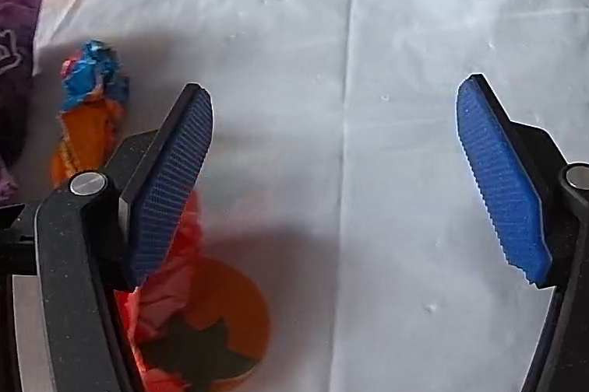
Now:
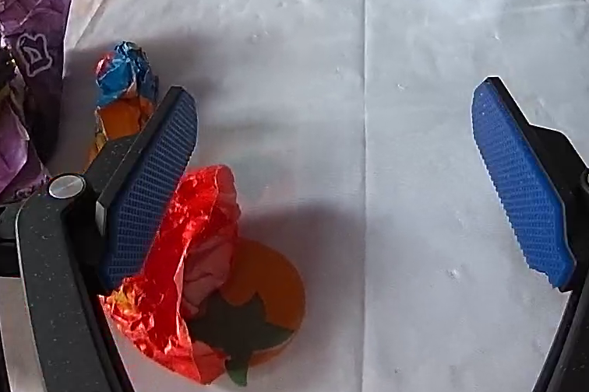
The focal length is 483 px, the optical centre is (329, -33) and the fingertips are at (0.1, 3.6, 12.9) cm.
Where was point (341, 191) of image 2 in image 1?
[315, 211]
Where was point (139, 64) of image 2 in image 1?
[107, 65]
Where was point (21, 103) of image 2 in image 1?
out of view
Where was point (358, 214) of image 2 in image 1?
[332, 237]
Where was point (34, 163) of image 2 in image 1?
out of view
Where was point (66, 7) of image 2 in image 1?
[38, 1]
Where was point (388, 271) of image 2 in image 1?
[361, 300]
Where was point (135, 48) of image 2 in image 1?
[103, 48]
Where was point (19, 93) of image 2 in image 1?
out of view
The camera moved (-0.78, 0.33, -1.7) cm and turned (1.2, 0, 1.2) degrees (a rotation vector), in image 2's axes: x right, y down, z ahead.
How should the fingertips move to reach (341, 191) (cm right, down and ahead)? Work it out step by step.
Match in image 1: (315, 211)
Lens distortion: too large to triangulate
Estimated depth ≈ 16.6 cm
Right of the camera ≈ 0.5 cm
Down from the camera ≈ 8.4 cm
From the fingertips = (right, down, depth) - fingertips = (0.5, 8.4, 16.6) - (0.1, 3.6, 12.9) = (0.4, 4.8, 3.7) cm
Would the fingertips close on that exact spot? no
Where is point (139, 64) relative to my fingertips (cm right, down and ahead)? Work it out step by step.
Match in image 1: (107, 65)
Lens distortion: too large to triangulate
Estimated depth ≈ 20.8 cm
Right of the camera ≈ -8.8 cm
Down from the camera ≈ 4.5 cm
From the fingertips = (right, down, depth) - fingertips = (-8.8, 4.5, 20.8) - (0.1, 3.6, 12.9) = (-8.9, 0.9, 7.9) cm
Would the fingertips close on that exact spot? no
